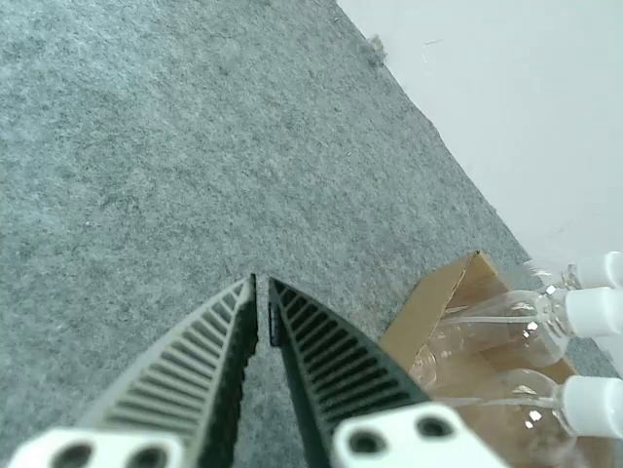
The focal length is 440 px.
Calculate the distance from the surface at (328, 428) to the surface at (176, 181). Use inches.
approx. 8.7 inches
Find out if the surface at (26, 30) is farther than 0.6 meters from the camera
no
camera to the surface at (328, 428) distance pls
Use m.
approx. 0.083 meters
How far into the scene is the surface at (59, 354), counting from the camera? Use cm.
approx. 19.9 centimeters
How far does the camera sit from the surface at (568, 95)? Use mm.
approx. 447 millimeters
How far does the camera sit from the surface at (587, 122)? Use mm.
approx. 445 millimeters
